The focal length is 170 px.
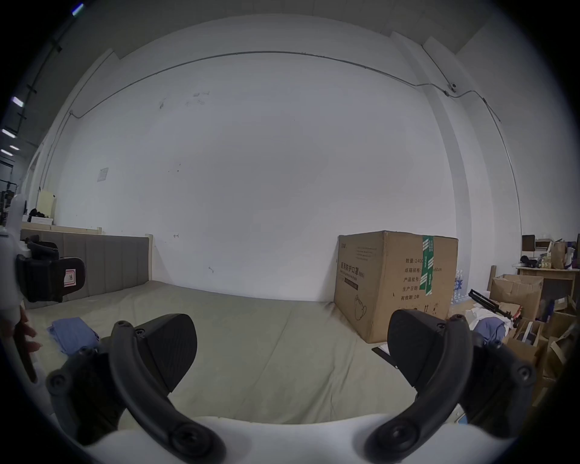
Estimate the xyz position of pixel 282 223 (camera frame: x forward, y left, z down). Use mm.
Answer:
(1223, 53, -66)

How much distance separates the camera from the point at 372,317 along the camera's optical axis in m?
0.612

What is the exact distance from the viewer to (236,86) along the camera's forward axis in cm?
127.6

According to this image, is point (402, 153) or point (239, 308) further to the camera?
point (402, 153)

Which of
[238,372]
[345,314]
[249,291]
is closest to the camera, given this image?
[238,372]

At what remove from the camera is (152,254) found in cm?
114.4

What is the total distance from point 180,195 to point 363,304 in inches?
57.60

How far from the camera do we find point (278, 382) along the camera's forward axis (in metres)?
0.370

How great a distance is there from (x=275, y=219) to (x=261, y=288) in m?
0.506

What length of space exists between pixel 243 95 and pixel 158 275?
70.75 inches

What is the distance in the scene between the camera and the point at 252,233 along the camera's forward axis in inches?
47.53

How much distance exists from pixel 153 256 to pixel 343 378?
1534mm

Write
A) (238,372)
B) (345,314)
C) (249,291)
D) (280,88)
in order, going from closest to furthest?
(238,372)
(345,314)
(249,291)
(280,88)

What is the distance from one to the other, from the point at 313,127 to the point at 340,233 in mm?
923

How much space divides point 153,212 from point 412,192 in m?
2.313

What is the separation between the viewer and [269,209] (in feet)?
4.014

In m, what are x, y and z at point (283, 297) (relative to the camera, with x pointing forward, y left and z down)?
(1.189, 0.043, 0.469)

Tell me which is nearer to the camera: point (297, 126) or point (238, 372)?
point (238, 372)

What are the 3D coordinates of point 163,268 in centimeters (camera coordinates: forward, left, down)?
(114.5, 103.8, 29.6)

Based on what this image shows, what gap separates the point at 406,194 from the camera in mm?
1296

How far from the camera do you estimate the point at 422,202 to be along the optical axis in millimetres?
1305

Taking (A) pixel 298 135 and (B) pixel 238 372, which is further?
(A) pixel 298 135

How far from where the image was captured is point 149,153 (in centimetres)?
119.2
